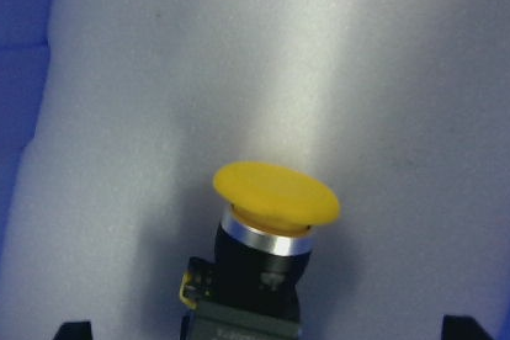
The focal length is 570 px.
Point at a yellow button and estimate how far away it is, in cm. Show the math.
Pixel: (275, 200)
Edge pixels: (214, 183), (338, 214)
Size in pixels = sqrt((338 - 214)^2 + (214 - 183)^2) = 128 px
Physical size ≈ 4.2 cm
Depth = focal length * physical size / size in pixels = 570 * 4.2 / 128 = 18.7 cm
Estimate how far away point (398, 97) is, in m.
0.188
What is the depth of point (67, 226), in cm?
20.2
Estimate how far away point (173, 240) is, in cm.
20.1
